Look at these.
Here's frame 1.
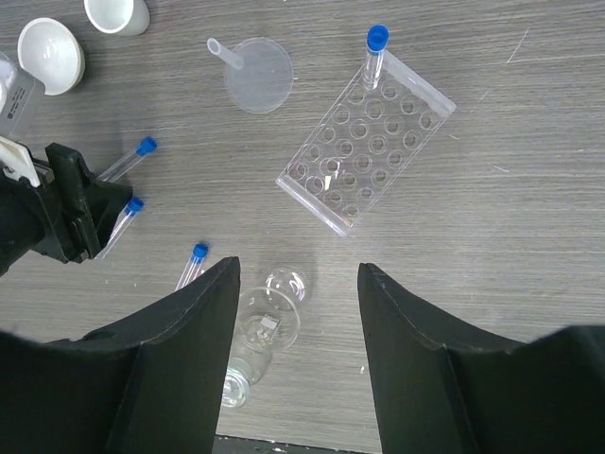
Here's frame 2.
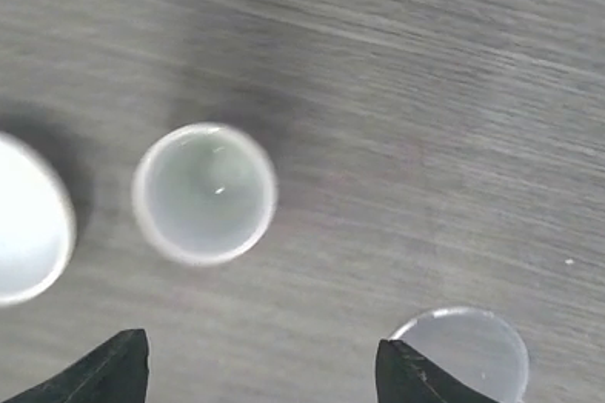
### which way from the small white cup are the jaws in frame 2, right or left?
right

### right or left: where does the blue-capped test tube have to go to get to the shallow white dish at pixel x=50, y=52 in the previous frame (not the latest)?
left

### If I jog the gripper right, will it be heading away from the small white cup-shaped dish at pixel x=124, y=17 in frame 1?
yes

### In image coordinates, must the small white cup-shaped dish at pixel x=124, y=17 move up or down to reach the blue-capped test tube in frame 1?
down

